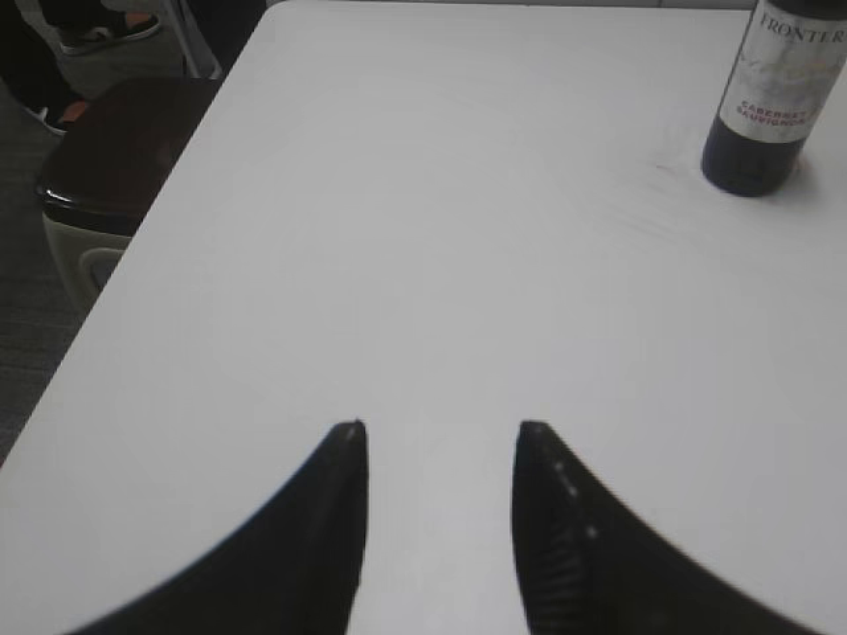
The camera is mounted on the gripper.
How much should the claw move across and up or down to aim at the wine bottle?
Answer: right: 8.0 inches, then up: 2.9 inches
What's the approach-axis offset to the wine bottle from the fingertips?
Answer: ~11.6 inches
